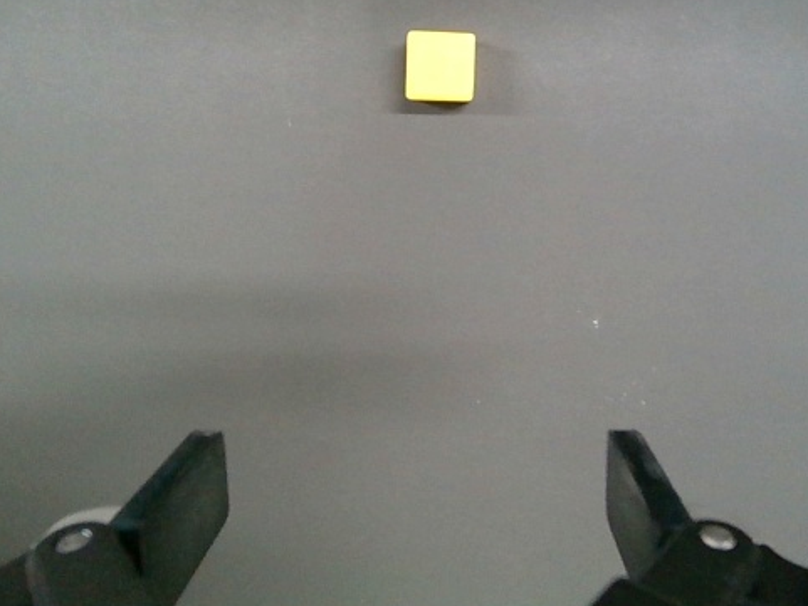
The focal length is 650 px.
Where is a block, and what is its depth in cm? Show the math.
Position in the image: (439, 69)
Opposite edges: (440, 32), (440, 101)
Size in the image = 101 - 32 = 69 px
True size: about 5.0 cm
Depth = focal length * true size / size in the image = 650 * 5.0 / 69 = 47.1 cm
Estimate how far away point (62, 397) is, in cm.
58.8
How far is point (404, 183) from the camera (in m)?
0.55
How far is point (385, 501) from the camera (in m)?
0.59
